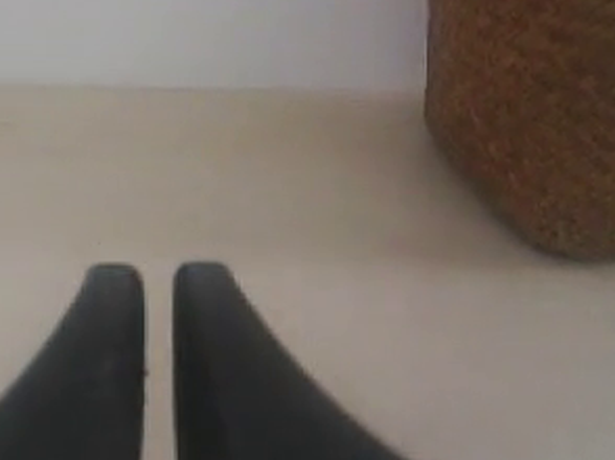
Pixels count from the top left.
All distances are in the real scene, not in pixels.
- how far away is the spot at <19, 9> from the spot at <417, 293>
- 32.3 cm
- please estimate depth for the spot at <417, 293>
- Looks like 50.6 cm.
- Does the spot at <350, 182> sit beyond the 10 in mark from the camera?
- Yes
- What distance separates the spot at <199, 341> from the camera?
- The depth is 9.0 cm.
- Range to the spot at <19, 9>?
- I'd say 64.4 cm.
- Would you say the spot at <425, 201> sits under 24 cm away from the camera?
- No
